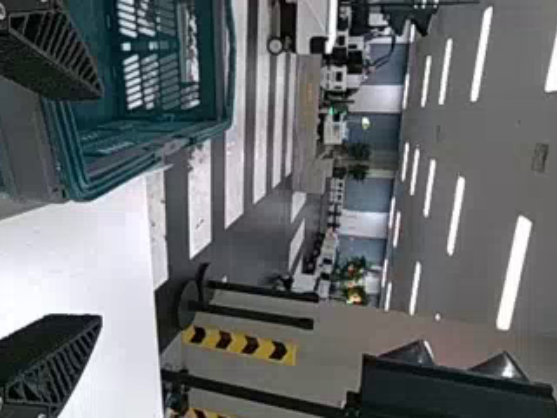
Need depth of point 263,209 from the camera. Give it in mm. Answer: 4714 mm
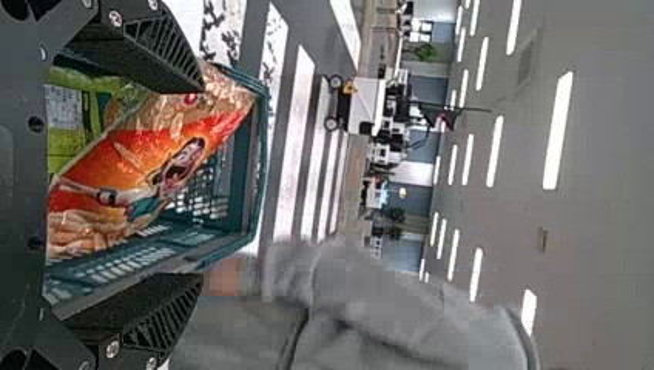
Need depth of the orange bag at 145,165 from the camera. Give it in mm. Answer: 272 mm
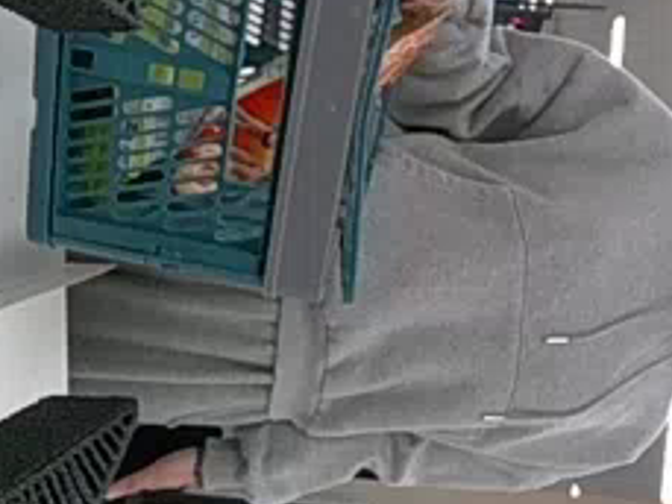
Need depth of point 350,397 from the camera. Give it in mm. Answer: 698 mm
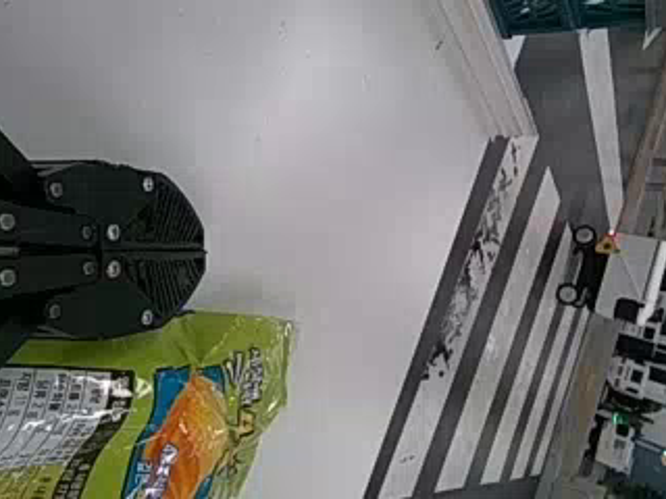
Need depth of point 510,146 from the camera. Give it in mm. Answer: 2460 mm
